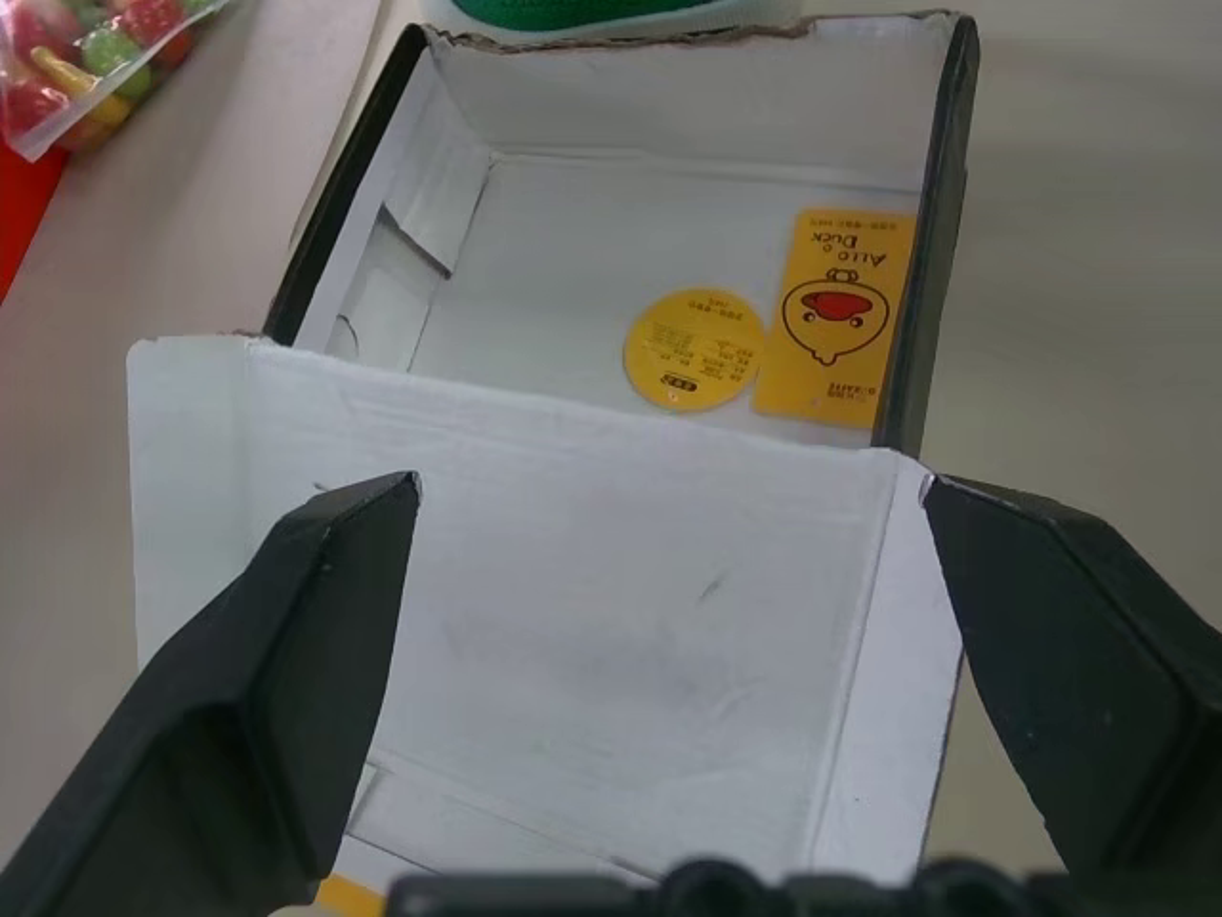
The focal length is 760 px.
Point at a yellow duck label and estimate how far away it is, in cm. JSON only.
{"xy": [835, 316], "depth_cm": 23.4}
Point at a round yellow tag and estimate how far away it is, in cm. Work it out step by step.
Pixel: (697, 348)
Endpoints: (623, 350), (762, 350)
Apparent size = 762 - 623 = 139 px
Physical size ≈ 4.5 cm
Depth = focal length · physical size / apparent size = 760 · 4.5 / 139 = 24.6 cm
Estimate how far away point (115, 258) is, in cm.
32.0
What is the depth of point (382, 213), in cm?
23.9
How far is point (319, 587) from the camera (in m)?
0.07
